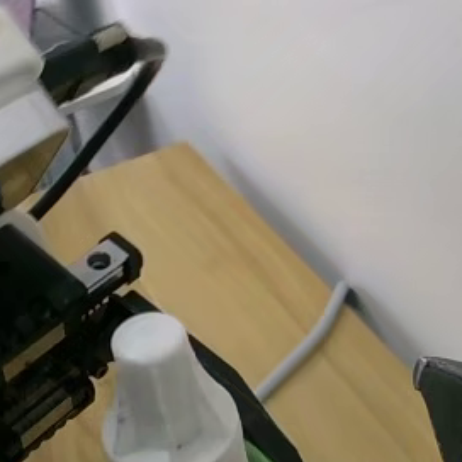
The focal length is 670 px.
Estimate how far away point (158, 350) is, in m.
0.121
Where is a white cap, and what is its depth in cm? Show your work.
Pixel: (174, 433)
Edge pixels: (104, 442), (234, 408)
Size in the image = sqrt((234 - 104)**2 + (442 - 408)**2) = 134 px
True size ~ 2.7 cm
Depth = focal length * true size / size in the image = 670 * 2.7 / 134 = 13.5 cm
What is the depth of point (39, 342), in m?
0.160
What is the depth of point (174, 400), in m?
0.126
